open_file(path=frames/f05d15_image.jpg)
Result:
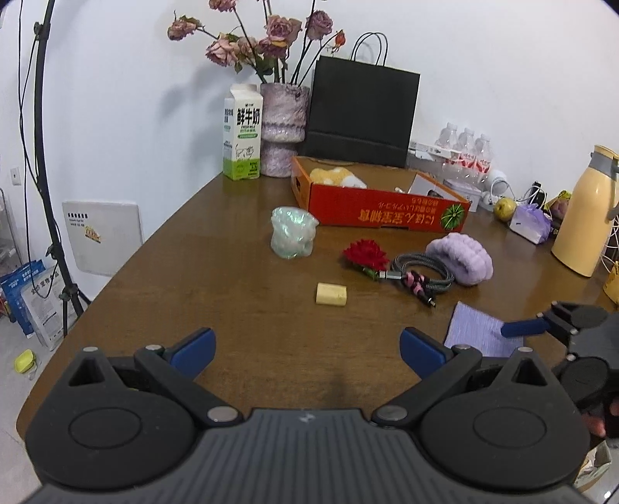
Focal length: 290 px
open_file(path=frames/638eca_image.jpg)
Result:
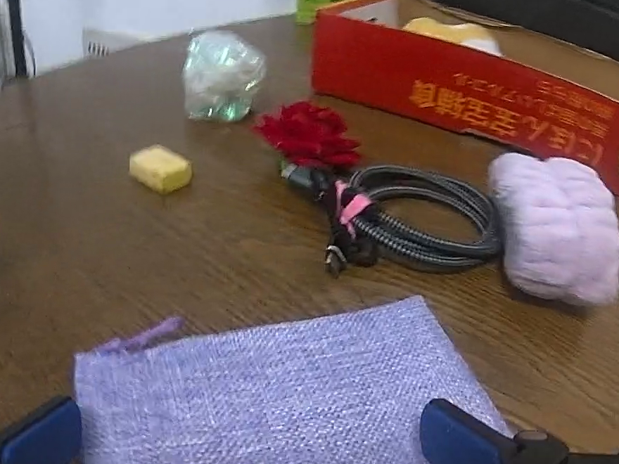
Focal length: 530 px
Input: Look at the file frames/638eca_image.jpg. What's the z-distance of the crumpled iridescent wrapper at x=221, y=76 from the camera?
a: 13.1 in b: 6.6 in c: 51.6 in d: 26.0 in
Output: a
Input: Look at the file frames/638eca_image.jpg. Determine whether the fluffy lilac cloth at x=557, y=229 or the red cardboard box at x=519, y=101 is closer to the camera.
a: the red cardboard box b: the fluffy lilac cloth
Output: b
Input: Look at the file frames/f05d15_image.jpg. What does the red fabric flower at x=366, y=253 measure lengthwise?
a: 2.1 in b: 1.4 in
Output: a
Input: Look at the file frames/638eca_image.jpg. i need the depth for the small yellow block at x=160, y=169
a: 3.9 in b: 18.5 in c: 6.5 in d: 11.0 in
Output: d
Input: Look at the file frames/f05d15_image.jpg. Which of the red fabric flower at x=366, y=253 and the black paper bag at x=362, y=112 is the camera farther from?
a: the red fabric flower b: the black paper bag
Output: b
